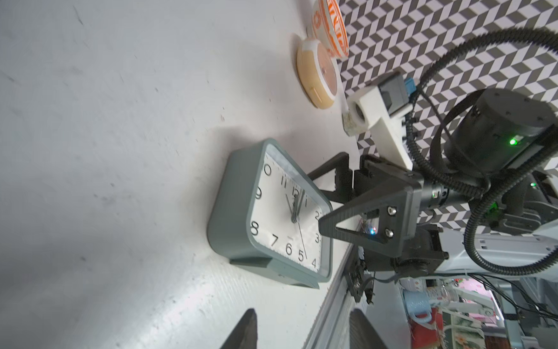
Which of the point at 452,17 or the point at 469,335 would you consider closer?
the point at 452,17

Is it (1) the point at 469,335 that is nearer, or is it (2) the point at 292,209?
(2) the point at 292,209

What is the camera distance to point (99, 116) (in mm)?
131

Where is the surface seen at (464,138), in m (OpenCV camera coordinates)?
(0.178, -0.032, 0.200)

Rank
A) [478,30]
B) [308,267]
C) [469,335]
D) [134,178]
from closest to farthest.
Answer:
[134,178] → [308,267] → [478,30] → [469,335]

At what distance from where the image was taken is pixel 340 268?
0.351 m

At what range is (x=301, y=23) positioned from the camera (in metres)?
0.467

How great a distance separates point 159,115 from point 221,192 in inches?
2.80

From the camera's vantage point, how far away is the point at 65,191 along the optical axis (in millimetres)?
112

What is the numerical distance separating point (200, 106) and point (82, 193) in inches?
4.25

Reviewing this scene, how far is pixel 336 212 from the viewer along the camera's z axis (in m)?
0.186

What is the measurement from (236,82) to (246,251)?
0.573 ft

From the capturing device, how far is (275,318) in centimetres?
21.5

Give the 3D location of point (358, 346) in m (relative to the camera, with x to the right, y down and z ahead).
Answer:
(0.029, 0.059, 0.073)

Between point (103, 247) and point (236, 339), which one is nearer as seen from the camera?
point (236, 339)

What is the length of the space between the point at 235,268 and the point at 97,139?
0.132 meters

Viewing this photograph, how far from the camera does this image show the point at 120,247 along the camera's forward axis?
125 millimetres

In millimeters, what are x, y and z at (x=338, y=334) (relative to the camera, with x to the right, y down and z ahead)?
(87, 219, 295)

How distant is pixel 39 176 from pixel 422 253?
42.2 centimetres

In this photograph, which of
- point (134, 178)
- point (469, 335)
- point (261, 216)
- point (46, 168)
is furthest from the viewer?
point (469, 335)

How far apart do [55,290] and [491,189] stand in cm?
34.1

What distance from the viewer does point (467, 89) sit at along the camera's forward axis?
52.9 centimetres

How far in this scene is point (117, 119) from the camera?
0.454ft
